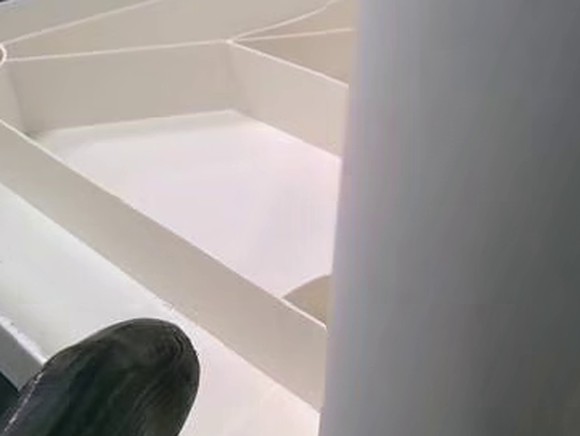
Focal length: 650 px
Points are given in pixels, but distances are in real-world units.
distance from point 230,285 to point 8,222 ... 10.6 cm
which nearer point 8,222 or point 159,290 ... Point 159,290
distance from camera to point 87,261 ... 19.8 cm
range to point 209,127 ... 27.5 cm
